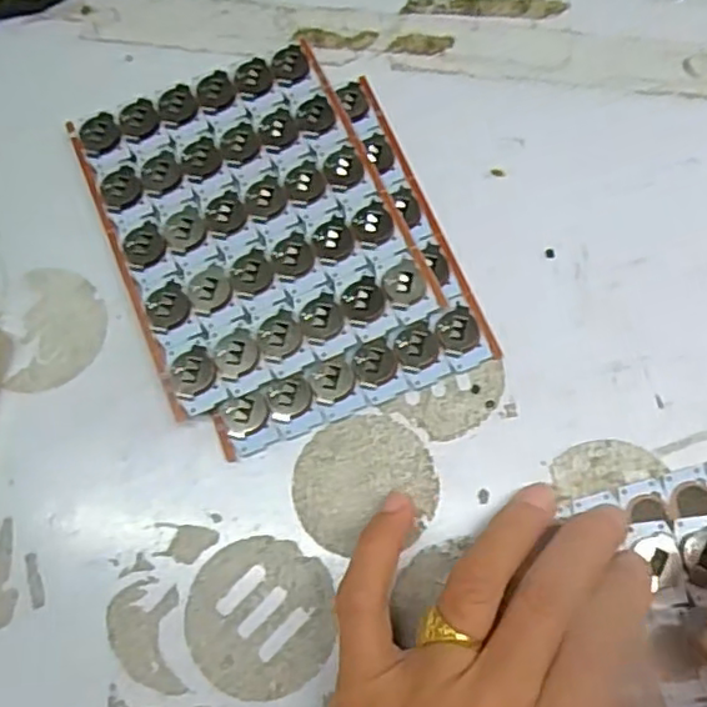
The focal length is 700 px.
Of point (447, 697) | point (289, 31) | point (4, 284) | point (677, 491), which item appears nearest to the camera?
point (447, 697)

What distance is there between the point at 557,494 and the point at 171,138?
22.3cm

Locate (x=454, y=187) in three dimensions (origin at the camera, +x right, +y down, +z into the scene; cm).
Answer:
(4.5, -7.4, 31.4)

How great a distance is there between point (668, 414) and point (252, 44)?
0.835ft

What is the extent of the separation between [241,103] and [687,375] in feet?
0.738

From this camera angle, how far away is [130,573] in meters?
0.261

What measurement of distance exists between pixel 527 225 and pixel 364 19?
0.443 feet

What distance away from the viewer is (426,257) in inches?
11.58

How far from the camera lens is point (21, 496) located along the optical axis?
0.893ft

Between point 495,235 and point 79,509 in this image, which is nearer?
point 79,509

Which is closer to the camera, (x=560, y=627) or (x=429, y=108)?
(x=560, y=627)

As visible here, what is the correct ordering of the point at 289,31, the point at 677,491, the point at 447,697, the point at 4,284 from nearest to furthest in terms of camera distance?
the point at 447,697 < the point at 677,491 < the point at 4,284 < the point at 289,31

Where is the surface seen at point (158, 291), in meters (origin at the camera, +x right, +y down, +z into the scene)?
(-0.080, -0.025, 0.286)

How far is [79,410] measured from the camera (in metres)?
0.283

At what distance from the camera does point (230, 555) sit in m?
0.265

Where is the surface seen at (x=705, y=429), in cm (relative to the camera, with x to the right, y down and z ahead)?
(13.7, 2.9, 27.4)

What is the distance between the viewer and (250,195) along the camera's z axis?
11.87 inches

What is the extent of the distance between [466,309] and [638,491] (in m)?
0.096

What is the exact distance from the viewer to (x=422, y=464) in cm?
27.3

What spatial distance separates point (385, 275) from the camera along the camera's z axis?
28.8 centimetres

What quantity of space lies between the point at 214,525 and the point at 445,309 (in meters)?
0.124

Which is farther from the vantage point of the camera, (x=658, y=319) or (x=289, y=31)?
(x=289, y=31)

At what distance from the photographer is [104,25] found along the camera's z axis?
0.350 metres
